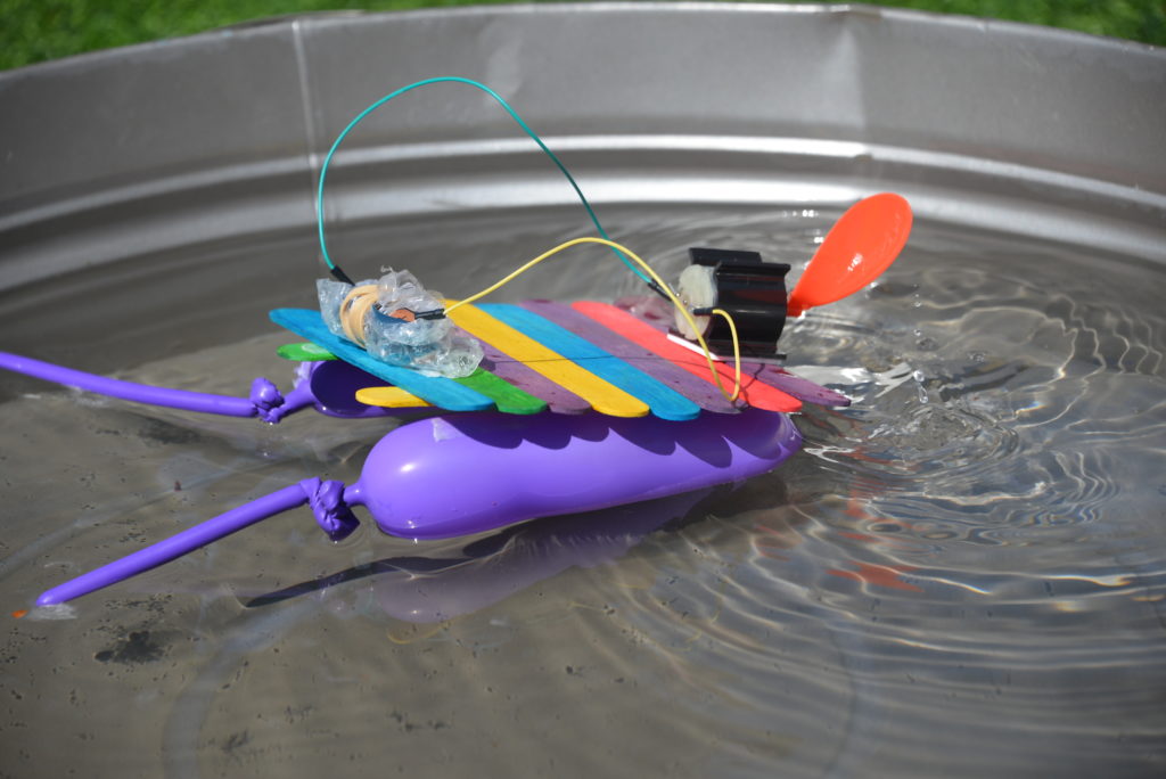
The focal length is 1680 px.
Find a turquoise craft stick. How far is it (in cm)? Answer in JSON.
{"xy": [379, 369], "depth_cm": 61.2}
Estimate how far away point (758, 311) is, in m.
0.656
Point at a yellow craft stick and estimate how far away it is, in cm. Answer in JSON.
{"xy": [548, 361], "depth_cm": 64.2}
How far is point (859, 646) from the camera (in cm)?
60.1
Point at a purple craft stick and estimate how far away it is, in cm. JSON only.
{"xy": [633, 355], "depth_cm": 65.9}
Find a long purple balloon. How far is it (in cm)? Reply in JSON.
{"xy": [498, 480], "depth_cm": 61.0}
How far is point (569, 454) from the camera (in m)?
0.621
